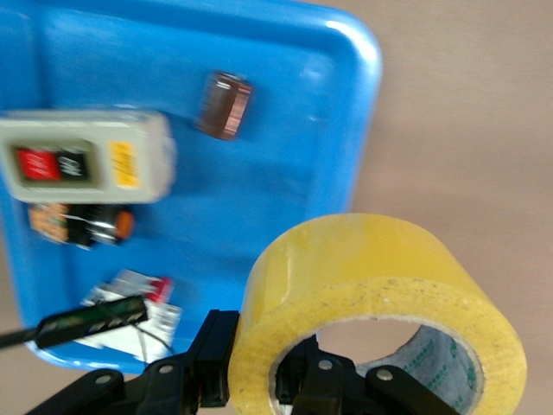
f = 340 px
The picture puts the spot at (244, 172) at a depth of 0.274 m.
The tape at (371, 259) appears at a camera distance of 0.101 m.
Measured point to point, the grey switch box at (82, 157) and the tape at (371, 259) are 0.197 m apart.
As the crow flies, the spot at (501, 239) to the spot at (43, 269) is 0.409 m.
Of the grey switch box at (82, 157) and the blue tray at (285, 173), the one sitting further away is the blue tray.
